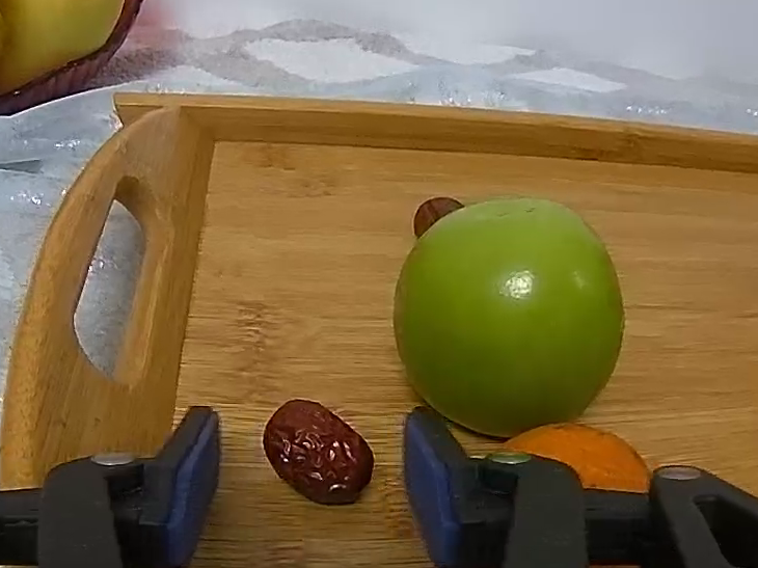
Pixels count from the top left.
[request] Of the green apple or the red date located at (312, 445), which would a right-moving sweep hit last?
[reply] The green apple.
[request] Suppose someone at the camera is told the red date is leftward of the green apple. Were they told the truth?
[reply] Yes.
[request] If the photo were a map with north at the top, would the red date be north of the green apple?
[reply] No.
